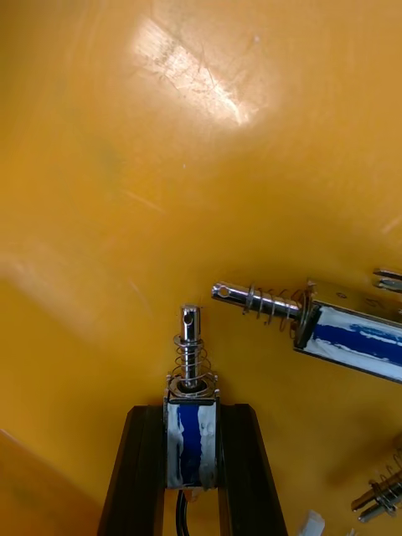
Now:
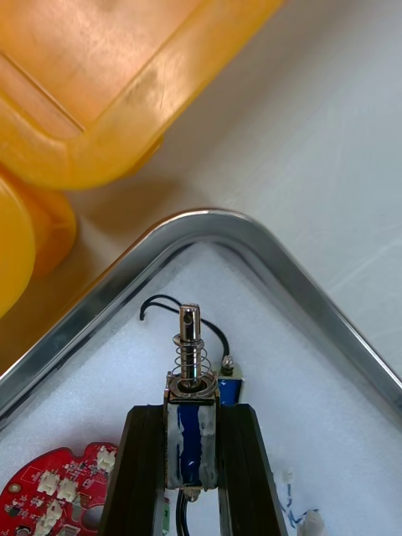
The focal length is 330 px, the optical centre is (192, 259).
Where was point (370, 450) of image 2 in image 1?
out of view
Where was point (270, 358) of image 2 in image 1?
out of view
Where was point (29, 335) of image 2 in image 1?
out of view
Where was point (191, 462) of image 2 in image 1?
moved
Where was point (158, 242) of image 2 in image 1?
out of view
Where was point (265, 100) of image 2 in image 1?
out of view
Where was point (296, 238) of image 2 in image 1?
out of view
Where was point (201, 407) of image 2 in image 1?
moved
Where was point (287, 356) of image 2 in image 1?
out of view
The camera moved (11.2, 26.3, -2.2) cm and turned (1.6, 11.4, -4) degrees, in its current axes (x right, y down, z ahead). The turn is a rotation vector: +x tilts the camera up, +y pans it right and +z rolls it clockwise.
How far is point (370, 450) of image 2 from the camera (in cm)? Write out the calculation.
In image 1: out of view, so can't triangulate
Depth ~ 19.5 cm
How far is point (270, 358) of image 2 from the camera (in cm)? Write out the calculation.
In image 1: out of view, so can't triangulate
Depth ~ 18.0 cm
